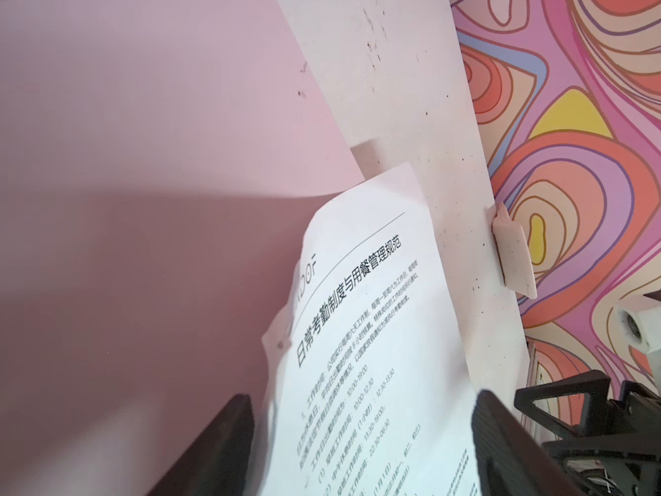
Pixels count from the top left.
Please give the horizontal and the vertical move that line up the jaws with the sheet at (370, 458). Give it in inches.
Right by 0.3 in; down by 2.8 in.

Estimate depth: the sheet at (370, 458). Give it in inches.
6.1 in.

